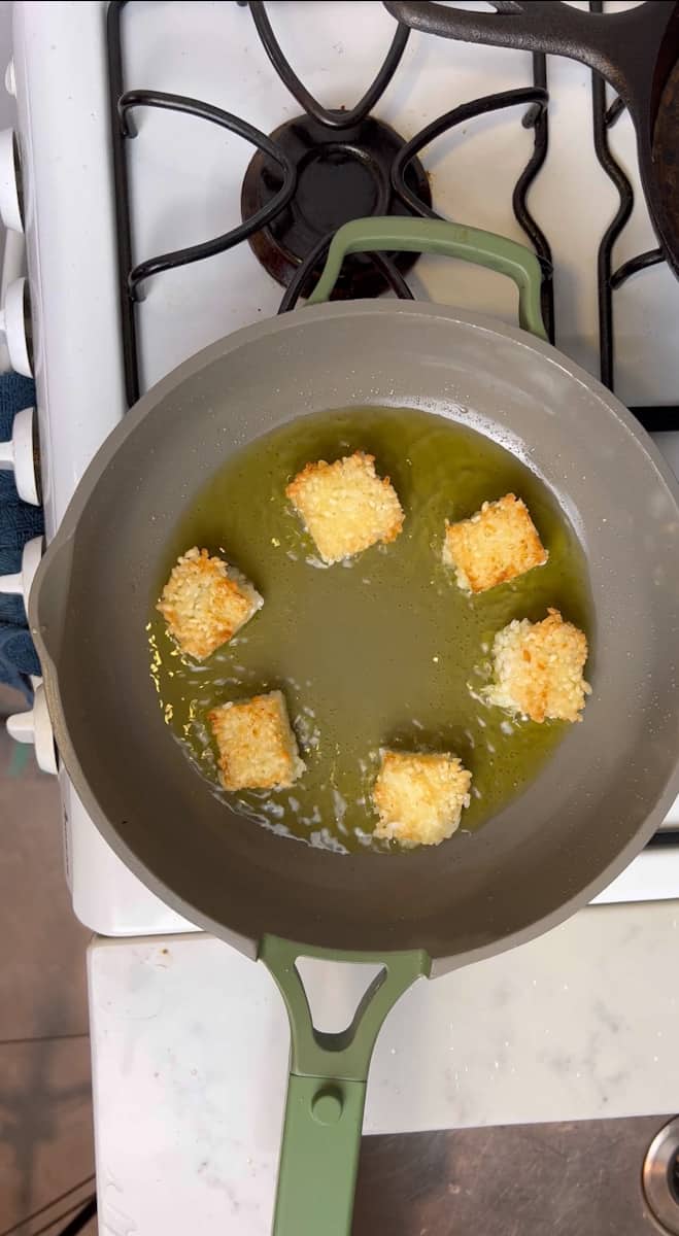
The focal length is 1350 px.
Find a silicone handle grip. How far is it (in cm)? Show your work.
Location: (445, 246)
Edge pixels: (334, 236), (539, 273)
Span in pixels = sqrt((539 - 334)^2 + (273 - 236)^2) = 208 px
True span ≈ 8.6 cm
Distance = focal length * true span / span in pixels = 1350 * 8.6 / 208 = 55.8 cm
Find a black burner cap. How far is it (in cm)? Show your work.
Location: (328, 196)
Edge pixels: (273, 277), (380, 122)
Span in pixels = sqrt((380 - 273)^2 + (277 - 122)^2) = 188 px
True span ≈ 8.5 cm
Distance = focal length * true span / span in pixels = 1350 * 8.5 / 188 = 61.0 cm
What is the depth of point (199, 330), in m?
0.613
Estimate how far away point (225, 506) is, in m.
0.664
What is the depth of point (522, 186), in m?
0.606
